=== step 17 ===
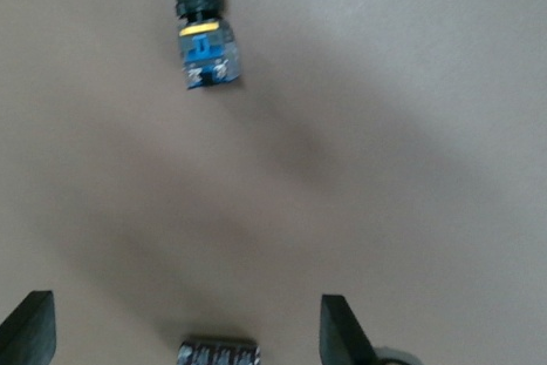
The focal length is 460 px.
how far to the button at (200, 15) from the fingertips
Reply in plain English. Measured from the fingertips, the button at (200, 15) is 18.2 cm away.
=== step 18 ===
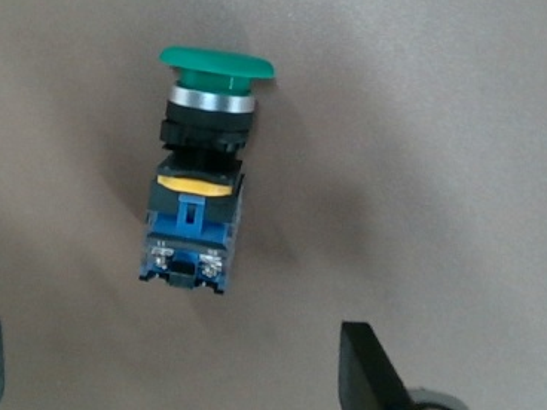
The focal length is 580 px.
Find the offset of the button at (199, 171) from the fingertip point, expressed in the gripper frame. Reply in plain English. The hand-frame displacement from the fingertips to the button at (199, 171) is 0.6 cm to the right, 4.3 cm up and 2.7 cm forward.
